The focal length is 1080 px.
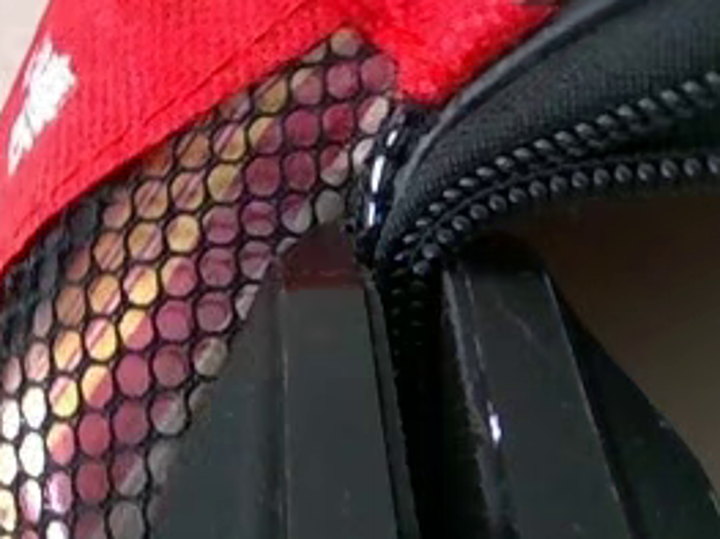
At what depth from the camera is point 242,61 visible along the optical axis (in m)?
0.099

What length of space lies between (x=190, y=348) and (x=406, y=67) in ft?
0.108

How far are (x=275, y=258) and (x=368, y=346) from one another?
0.057ft

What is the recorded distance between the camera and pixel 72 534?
0.342 ft

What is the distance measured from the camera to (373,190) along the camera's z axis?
3.53 inches

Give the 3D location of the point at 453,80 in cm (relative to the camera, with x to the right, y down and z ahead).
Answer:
(0.7, -1.5, 8.4)

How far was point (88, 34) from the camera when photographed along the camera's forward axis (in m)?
0.112

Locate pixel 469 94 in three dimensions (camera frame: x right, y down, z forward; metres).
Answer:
(0.008, -0.013, 0.082)

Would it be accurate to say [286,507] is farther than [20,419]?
No

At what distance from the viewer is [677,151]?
0.245 feet

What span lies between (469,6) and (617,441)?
0.036 metres

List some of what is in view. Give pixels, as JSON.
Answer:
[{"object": "mesh pocket", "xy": [67, 485]}]

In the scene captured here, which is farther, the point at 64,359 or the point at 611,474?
the point at 64,359

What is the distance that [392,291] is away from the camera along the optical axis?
0.279ft

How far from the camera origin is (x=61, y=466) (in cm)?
10.6

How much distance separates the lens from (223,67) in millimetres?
100
